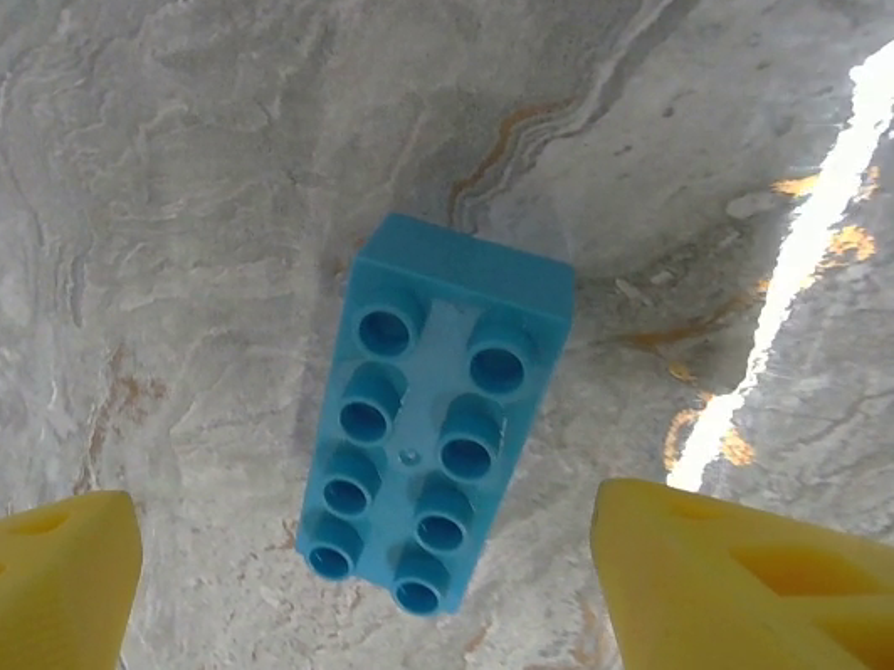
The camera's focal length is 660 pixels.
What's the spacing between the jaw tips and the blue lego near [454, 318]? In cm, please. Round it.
3cm.
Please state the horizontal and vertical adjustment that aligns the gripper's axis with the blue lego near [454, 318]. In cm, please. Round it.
Right by 1cm; up by 3cm.
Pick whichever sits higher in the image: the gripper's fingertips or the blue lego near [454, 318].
The blue lego near [454, 318].
